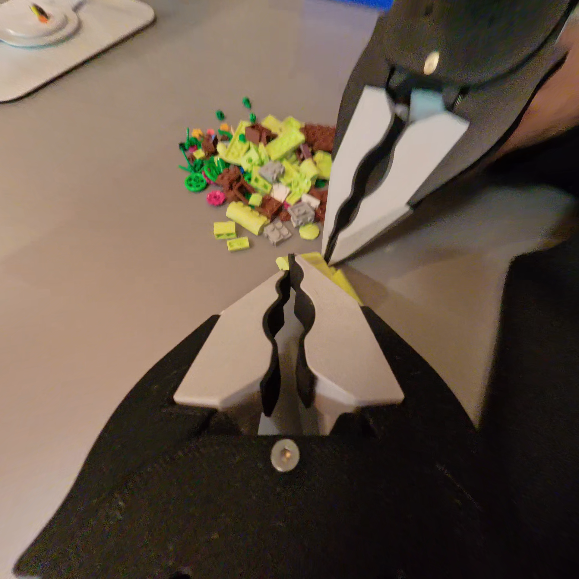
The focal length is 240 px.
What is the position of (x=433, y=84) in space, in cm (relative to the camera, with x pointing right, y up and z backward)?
(7.2, 10.2, -12.2)

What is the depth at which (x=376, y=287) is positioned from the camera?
0.180 metres

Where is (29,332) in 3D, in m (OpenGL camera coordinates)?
(-0.168, -0.028, -0.157)

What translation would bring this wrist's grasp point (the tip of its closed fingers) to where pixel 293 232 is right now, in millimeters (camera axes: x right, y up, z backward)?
(3, 32, -43)

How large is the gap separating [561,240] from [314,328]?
252mm

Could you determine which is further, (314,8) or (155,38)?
(314,8)

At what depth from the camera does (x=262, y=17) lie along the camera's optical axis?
31.7 centimetres

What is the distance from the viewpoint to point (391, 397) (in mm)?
65

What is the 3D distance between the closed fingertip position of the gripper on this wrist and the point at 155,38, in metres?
0.356

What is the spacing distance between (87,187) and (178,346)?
0.687ft

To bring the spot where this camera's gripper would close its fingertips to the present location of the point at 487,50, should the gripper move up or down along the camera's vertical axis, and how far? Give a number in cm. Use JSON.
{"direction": "up", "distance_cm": 8.5}

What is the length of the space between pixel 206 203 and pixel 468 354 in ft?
0.743

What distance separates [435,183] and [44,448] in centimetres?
25.1

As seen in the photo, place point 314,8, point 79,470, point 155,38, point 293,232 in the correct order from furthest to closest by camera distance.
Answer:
point 314,8, point 155,38, point 293,232, point 79,470

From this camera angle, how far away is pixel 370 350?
0.080 m

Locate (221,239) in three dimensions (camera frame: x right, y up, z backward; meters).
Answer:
(-0.053, 0.039, -0.191)

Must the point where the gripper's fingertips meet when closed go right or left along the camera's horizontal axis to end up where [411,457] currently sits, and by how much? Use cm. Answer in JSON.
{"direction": "right", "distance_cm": 2.5}

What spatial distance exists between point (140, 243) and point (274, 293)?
139mm

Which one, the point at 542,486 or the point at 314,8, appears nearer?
the point at 542,486

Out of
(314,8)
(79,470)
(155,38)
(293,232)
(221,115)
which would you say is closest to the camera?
(79,470)

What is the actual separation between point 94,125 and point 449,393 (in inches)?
13.36

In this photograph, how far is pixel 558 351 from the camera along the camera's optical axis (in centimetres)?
13.8

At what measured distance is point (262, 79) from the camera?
269mm

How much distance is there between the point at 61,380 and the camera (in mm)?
147

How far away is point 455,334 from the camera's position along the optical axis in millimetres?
169

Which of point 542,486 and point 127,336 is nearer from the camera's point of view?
point 542,486

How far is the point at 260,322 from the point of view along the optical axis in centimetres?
9.1
